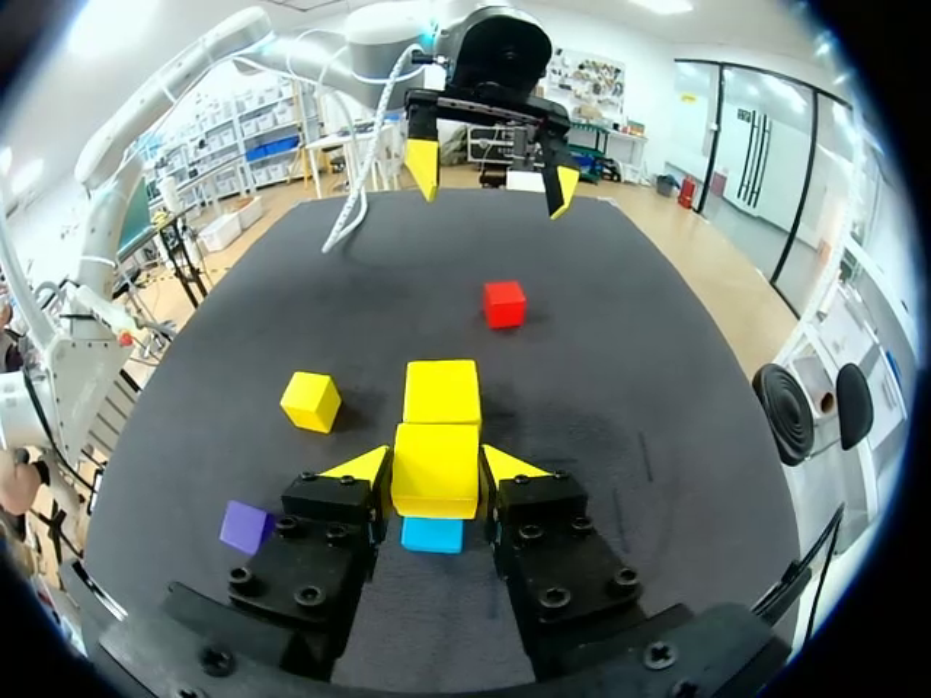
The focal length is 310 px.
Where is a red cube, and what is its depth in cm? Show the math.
Pixel: (505, 304)
Edge pixels: (505, 282), (505, 327)
Apparent size = 327 - 282 = 45 px
Actual size ~ 4.0 cm
Depth = focal length * actual size / apparent size = 310 * 4.0 / 45 = 27.6 cm
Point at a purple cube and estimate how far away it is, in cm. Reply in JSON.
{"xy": [248, 524], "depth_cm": 12.3}
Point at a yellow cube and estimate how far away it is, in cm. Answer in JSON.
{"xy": [312, 400], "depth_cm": 18.8}
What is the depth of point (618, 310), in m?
0.289
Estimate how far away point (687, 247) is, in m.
2.052
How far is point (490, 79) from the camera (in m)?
0.179
